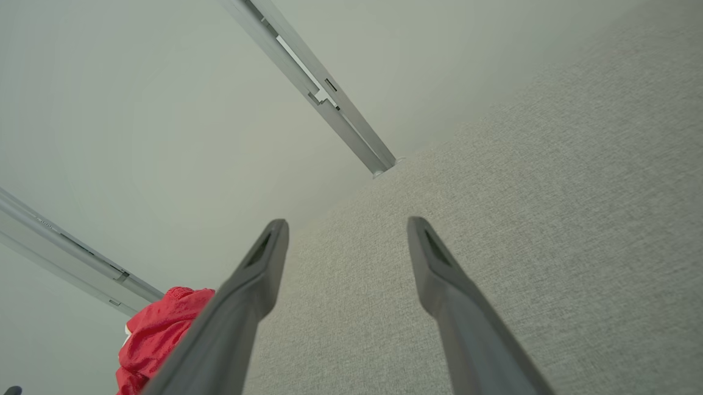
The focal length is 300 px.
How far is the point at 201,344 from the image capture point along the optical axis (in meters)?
0.06

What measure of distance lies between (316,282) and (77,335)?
47.74 inches

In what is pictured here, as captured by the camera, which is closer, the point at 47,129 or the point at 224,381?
the point at 224,381

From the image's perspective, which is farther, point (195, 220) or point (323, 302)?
point (195, 220)

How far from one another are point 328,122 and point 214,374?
2.332 ft

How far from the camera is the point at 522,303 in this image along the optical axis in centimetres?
19.6

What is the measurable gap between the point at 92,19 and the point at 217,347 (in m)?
0.90

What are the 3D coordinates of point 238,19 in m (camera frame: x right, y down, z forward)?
(-0.236, -0.373, 0.619)

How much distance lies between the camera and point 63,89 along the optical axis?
71.5 cm

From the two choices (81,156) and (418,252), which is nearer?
(418,252)

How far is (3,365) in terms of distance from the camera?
36.30 inches

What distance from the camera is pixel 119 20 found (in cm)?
62.7

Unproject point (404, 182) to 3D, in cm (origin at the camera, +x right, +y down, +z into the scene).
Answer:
(6.9, -1.9, 40.0)

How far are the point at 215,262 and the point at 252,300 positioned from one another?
1.07m

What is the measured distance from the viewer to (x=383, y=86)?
2.219 feet

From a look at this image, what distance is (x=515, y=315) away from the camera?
0.635 ft

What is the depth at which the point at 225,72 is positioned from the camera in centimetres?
68.2

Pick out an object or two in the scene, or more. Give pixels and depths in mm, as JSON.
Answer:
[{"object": "garment", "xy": [154, 344], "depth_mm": 443}]
